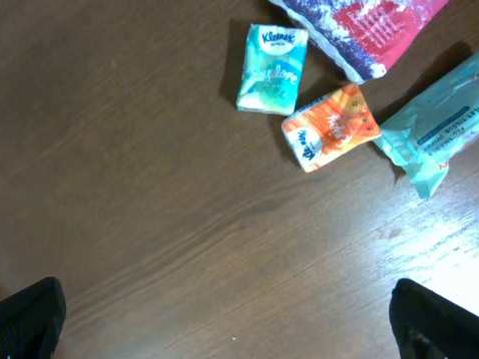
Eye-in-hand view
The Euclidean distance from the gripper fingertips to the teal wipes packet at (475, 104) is 11.5 inches.
